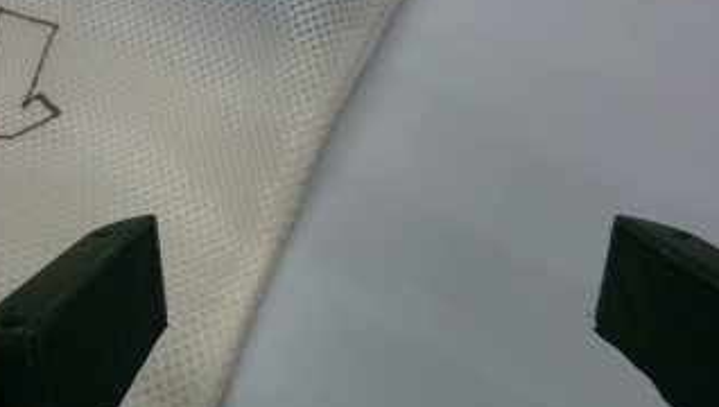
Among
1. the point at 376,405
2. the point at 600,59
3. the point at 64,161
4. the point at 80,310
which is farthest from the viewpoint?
the point at 600,59

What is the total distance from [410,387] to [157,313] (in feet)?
0.341

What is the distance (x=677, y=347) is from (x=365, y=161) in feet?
0.448

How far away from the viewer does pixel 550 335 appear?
175 mm

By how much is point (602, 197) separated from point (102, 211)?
7.64 inches

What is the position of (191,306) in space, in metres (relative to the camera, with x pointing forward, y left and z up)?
(0.170, 0.059, -0.036)

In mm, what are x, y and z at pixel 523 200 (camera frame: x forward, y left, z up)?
(195, -64, 1)

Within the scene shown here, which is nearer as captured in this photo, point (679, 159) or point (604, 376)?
point (604, 376)

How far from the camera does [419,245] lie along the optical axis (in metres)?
0.188

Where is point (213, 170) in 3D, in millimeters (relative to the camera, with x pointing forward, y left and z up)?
(191, 57, 13)

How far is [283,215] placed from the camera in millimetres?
186

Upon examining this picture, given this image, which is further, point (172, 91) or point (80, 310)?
point (172, 91)

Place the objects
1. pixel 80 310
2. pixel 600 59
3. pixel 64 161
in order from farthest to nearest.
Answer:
pixel 600 59, pixel 64 161, pixel 80 310

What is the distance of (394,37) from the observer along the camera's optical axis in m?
0.225

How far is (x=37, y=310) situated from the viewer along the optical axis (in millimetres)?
61

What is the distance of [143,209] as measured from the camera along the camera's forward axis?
7.32 inches

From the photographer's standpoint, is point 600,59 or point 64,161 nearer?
point 64,161

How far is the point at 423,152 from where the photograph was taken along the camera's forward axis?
20.3 centimetres

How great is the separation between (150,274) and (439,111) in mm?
150

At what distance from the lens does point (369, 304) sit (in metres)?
0.180

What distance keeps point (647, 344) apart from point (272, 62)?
16.6 cm

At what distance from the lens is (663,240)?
3.26 inches

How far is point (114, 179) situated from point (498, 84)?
0.165 meters
